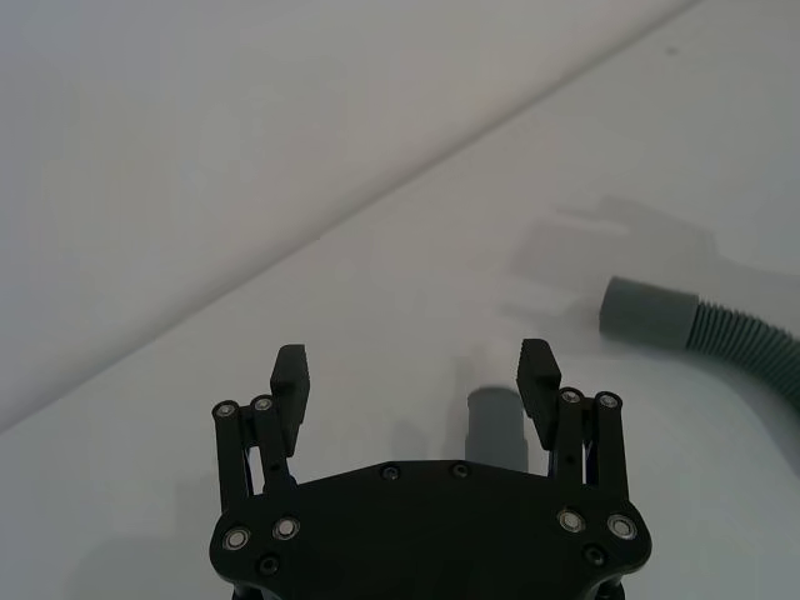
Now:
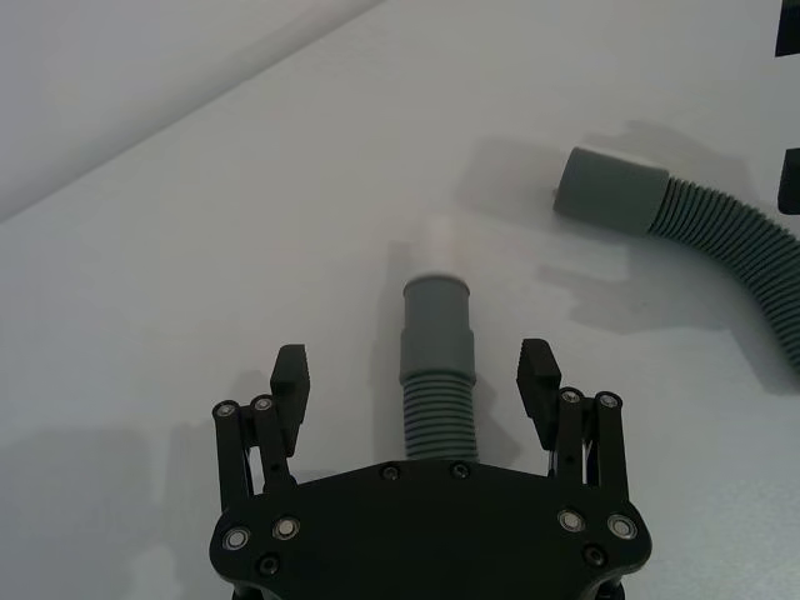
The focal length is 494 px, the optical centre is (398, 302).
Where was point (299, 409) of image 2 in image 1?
on the gripper
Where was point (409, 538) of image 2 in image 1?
on the gripper
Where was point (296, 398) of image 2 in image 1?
on the gripper
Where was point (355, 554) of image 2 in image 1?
on the gripper
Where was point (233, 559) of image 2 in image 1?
on the gripper
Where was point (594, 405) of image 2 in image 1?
on the gripper
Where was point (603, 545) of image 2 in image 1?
on the gripper
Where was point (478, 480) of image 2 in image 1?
on the gripper
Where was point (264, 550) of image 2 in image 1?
on the gripper
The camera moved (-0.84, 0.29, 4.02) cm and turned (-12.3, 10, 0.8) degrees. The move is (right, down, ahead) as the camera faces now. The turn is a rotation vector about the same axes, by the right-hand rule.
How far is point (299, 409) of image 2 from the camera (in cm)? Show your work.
Same point in image 1: it moves with the camera, so can't triangulate
Estimated depth ≈ 15.2 cm
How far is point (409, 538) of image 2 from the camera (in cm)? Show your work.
Same point in image 1: it moves with the camera, so can't triangulate
Estimated depth ≈ 9.4 cm
